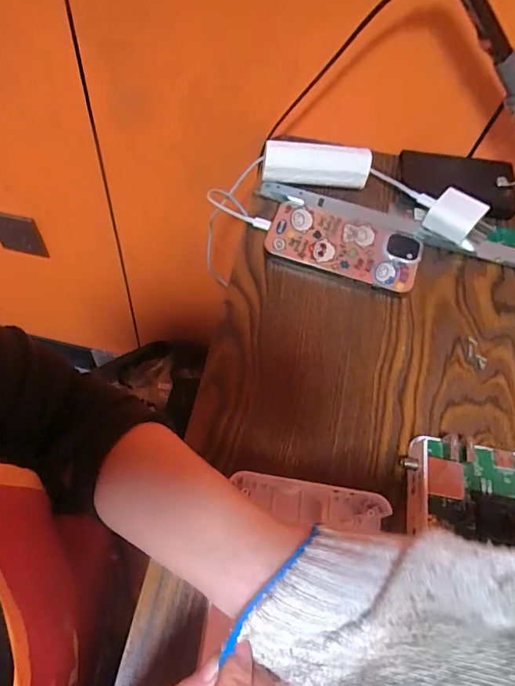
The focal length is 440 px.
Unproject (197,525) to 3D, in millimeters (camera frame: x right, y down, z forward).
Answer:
(-32, 94, 210)

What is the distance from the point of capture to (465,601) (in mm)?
155

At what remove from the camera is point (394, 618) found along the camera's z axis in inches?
6.09

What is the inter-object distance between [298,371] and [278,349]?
2.8cm

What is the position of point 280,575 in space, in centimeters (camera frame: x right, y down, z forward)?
(0.9, 10.0, 17.6)

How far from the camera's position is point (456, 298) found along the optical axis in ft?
1.478

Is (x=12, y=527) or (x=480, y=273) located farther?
(x=480, y=273)

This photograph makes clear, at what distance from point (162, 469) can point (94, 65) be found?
509 mm

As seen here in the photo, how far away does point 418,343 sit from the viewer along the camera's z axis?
42.5 cm

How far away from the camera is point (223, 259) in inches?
26.84

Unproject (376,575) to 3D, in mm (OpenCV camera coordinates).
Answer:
(44, 92, 166)

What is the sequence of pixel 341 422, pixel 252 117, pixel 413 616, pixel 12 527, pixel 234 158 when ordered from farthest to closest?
1. pixel 234 158
2. pixel 252 117
3. pixel 341 422
4. pixel 12 527
5. pixel 413 616

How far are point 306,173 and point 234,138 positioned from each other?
22.3 centimetres

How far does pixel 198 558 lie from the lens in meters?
0.200

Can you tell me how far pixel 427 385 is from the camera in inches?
15.94

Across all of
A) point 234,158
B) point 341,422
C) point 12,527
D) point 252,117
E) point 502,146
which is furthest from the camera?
point 234,158

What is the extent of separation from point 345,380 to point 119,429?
8.47 inches

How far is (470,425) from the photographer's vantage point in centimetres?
38.4

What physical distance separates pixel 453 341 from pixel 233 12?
355 mm

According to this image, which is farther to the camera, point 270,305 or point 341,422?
point 270,305

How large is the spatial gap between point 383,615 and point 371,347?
282mm

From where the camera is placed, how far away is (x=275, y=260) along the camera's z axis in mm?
450

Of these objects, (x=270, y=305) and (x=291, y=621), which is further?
(x=270, y=305)
